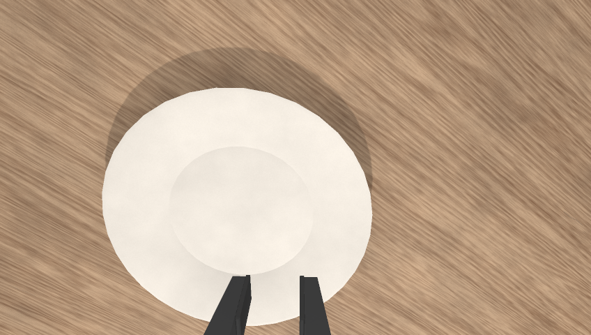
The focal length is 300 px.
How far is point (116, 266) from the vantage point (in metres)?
0.266

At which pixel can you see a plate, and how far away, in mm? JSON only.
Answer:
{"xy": [235, 202], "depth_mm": 240}

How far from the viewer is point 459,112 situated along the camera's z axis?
0.221 metres

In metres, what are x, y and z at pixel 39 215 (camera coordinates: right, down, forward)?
(-0.211, 0.039, 0.248)

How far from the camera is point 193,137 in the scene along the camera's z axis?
216mm

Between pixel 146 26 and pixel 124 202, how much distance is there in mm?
127

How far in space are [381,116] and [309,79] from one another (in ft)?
0.196

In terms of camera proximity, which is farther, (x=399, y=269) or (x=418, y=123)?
(x=399, y=269)

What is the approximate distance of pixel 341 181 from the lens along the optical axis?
224 millimetres

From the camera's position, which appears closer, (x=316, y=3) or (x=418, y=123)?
(x=316, y=3)

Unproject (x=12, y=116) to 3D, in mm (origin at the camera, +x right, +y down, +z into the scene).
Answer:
(-207, -37, 220)

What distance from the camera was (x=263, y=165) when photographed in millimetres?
230

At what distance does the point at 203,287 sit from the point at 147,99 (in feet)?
0.528

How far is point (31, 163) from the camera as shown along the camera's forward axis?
0.763ft

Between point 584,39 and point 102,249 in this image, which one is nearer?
point 584,39

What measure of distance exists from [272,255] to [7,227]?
0.223 m

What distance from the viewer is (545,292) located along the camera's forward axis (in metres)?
0.277

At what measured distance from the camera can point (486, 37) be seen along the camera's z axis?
20.3 centimetres
